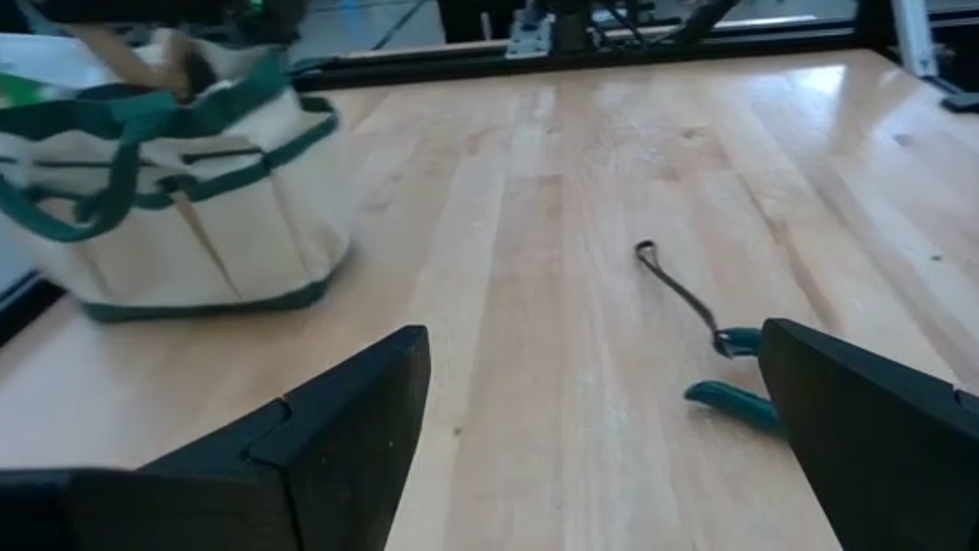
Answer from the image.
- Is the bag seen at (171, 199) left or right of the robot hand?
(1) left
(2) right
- 1
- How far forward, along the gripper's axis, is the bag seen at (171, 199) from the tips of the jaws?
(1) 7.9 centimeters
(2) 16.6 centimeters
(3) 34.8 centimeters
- 2
